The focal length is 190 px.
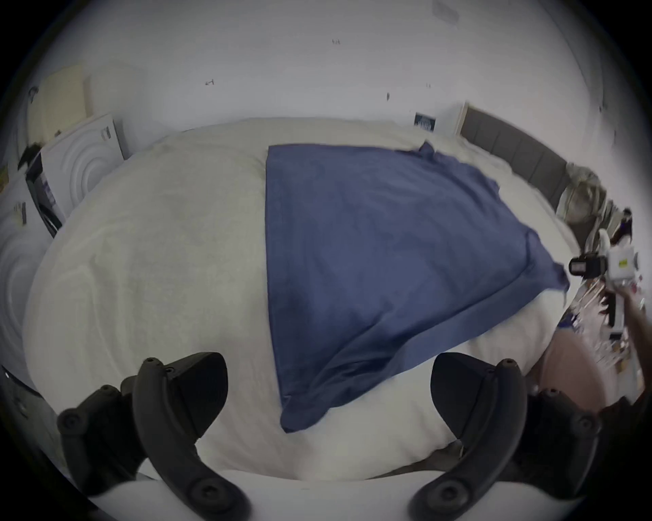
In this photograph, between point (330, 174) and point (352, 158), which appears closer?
point (330, 174)

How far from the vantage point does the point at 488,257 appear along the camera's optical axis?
244 mm

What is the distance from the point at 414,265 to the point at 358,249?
0.229 ft

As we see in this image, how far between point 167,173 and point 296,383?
493 mm

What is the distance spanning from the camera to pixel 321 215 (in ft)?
0.817

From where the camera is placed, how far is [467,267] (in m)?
0.221

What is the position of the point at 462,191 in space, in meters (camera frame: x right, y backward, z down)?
(0.330, -0.374, -0.170)

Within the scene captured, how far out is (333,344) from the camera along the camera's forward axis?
0.499ft

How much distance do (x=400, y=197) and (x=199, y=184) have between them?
357mm

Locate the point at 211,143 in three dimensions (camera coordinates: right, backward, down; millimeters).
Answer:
(-343, -439, -350)

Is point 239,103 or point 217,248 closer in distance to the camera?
point 217,248

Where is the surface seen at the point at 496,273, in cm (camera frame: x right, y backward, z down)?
(26.4, -22.4, 1.9)

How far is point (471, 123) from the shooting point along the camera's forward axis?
2.651 feet

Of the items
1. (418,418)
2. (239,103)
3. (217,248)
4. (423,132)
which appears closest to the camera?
(418,418)

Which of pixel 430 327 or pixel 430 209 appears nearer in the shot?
pixel 430 327

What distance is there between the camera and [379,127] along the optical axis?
2.373 feet

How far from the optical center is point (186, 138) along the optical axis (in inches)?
21.24

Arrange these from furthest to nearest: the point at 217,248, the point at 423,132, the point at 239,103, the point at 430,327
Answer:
the point at 423,132 → the point at 239,103 → the point at 217,248 → the point at 430,327

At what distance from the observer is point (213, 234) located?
215mm

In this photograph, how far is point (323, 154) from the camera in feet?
1.273

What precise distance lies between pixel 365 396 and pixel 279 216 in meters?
0.220

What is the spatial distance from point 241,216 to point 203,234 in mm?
55

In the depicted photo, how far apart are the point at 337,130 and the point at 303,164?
372 mm
